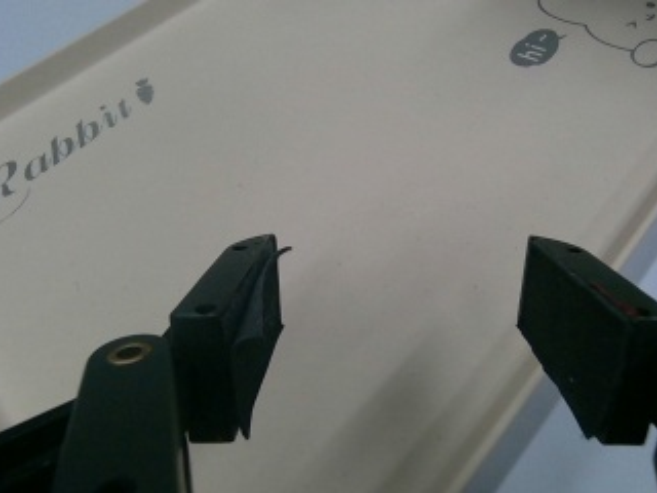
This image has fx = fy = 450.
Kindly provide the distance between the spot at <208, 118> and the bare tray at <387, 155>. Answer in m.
About 0.087 m.

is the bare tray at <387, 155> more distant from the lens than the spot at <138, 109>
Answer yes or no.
No.

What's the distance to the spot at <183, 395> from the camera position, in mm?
About 68 mm.

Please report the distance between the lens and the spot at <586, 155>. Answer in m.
About 0.172 m.

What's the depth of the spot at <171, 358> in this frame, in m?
About 0.070 m.

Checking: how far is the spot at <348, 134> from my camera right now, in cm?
About 19.5 cm.

